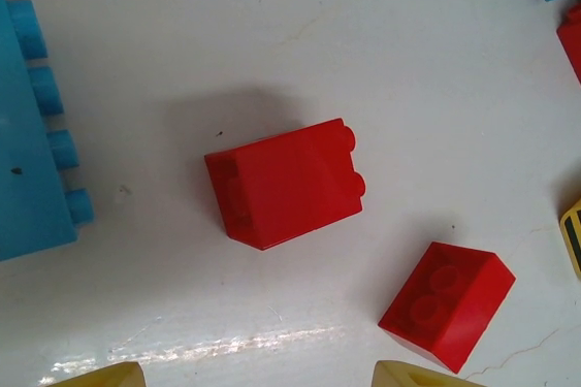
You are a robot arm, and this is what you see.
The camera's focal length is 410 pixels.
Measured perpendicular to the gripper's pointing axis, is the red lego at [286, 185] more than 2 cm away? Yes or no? yes
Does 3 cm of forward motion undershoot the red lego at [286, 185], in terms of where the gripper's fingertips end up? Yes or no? yes
